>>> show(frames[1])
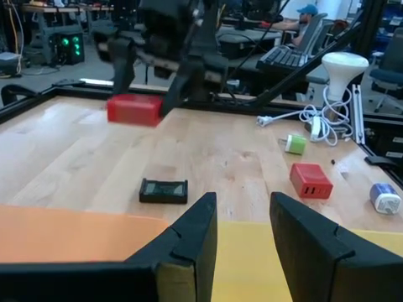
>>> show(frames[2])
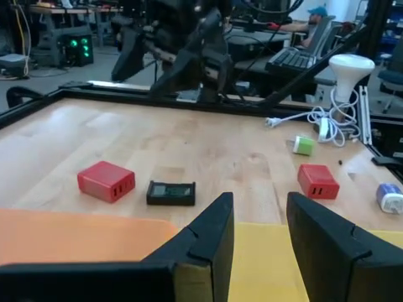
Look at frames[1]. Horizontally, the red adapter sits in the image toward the right.
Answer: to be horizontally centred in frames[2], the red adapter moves right.
